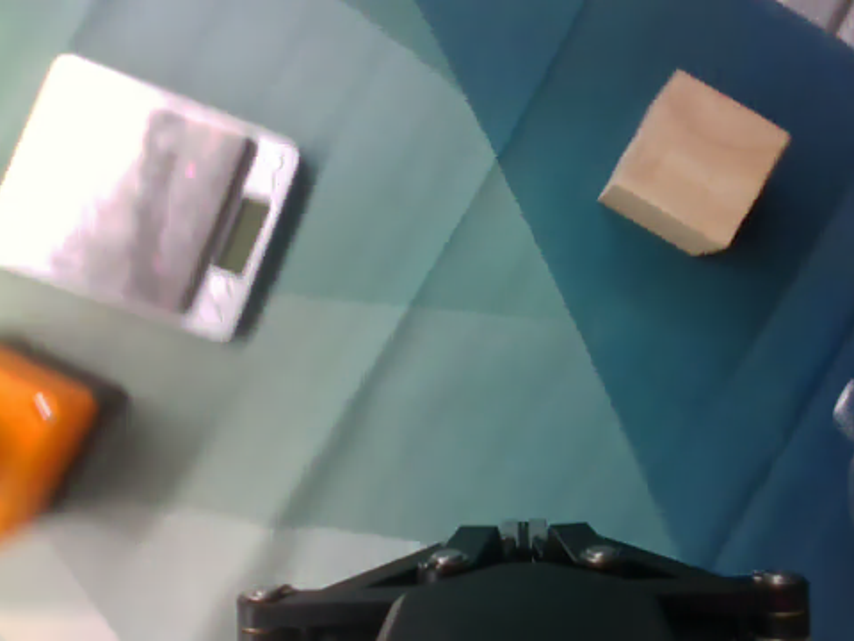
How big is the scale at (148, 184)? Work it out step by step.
Physical size ≈ 12.5 cm
Edge pixels: (14, 152), (265, 248)
Size in the image = √((265 - 14)² + (248 - 152)²) = 269 px
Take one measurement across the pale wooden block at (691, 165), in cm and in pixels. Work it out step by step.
Physical size ≈ 6.1 cm
Edge pixels: (636, 133), (753, 201)
Size in the image = √((753 - 636)² + (201 - 133)²) = 135 px
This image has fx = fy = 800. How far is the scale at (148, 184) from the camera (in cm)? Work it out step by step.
Depth = focal length · physical size / size in the image = 800 · 12.5 / 269 = 37.2 cm
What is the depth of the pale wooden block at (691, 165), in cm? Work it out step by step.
Depth = focal length · physical size / size in the image = 800 · 6.1 / 135 = 36.1 cm
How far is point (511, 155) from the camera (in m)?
0.415
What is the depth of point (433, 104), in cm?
41.2
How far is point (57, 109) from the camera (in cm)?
38.7
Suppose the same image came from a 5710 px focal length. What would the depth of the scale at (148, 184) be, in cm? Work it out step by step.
Depth = focal length · physical size / size in the image = 5710 · 12.5 / 269 = 265.3 cm
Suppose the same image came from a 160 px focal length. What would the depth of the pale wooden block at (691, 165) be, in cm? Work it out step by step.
Depth = focal length · physical size / size in the image = 160 · 6.1 / 135 = 7.2 cm
